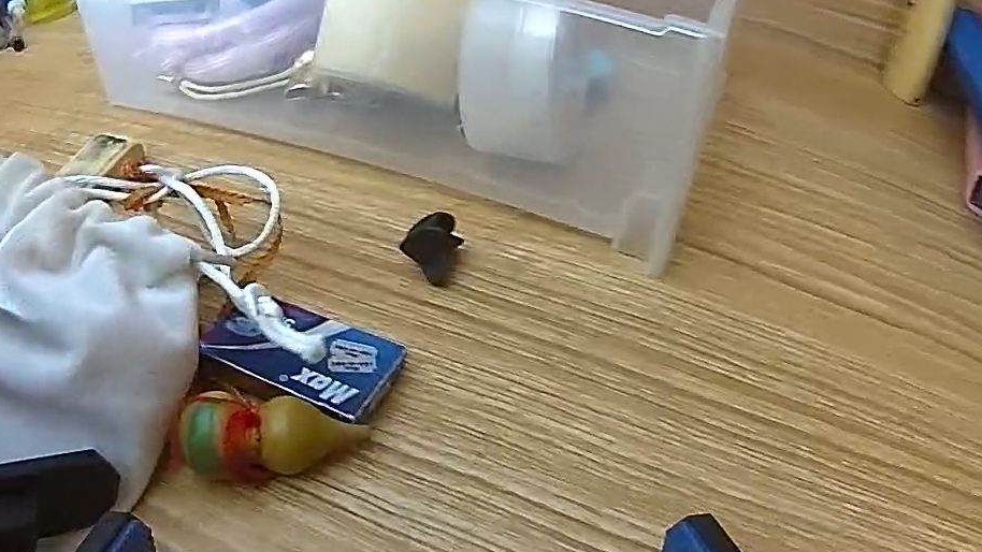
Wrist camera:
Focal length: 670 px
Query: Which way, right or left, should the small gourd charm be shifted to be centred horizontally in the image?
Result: right
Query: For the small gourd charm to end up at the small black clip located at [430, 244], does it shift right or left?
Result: right
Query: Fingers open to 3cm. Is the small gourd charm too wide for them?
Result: no
